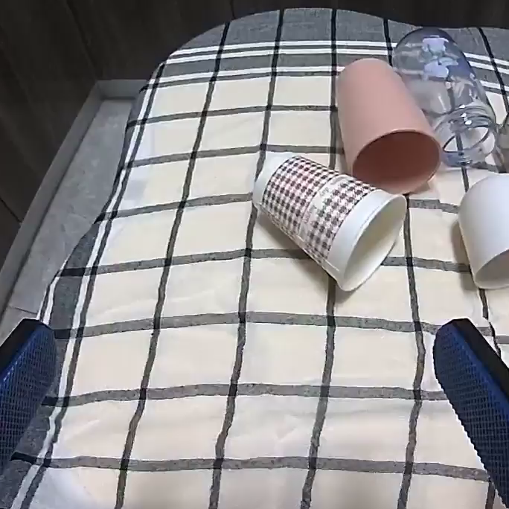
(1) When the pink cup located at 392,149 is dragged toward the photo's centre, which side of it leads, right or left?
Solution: Left.
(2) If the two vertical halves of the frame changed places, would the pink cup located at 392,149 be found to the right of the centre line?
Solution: No.
